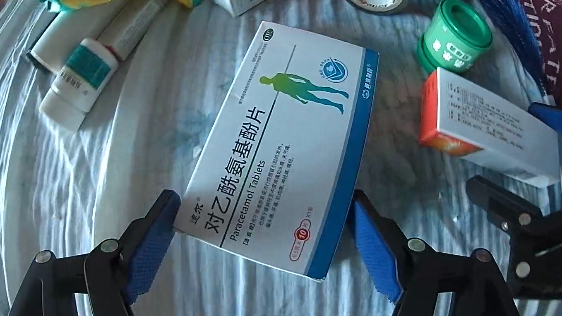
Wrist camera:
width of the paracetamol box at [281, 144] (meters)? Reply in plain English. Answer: The paracetamol box at [281, 144] measures 0.067 meters across.
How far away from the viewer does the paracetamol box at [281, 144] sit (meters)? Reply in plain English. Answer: Measured from the camera, the paracetamol box at [281, 144] is 0.110 meters away.
